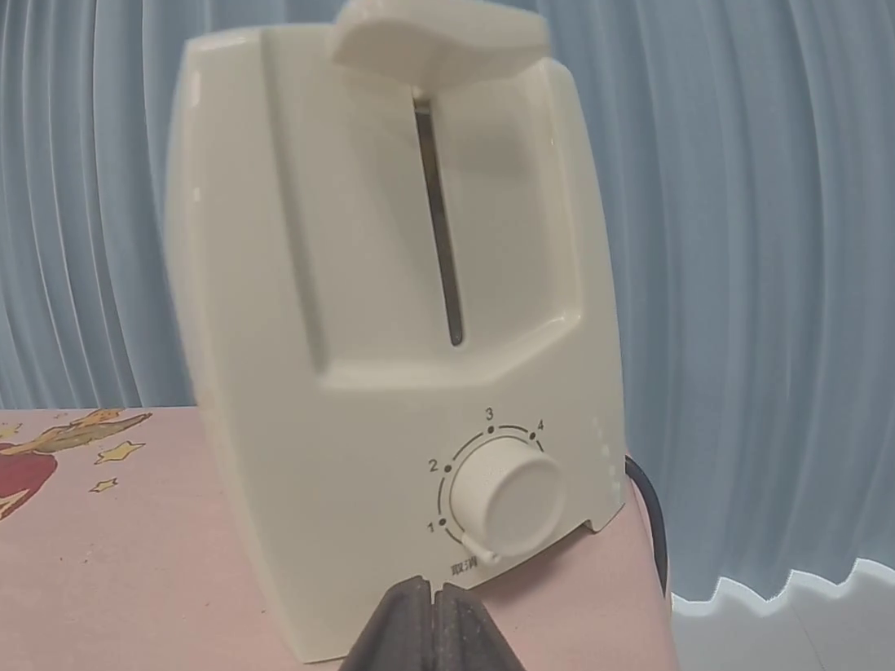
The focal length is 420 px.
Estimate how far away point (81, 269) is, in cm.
98.9
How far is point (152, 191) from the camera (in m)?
0.903
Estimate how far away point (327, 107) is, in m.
0.081
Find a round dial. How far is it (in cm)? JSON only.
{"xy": [510, 494], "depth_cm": 9.8}
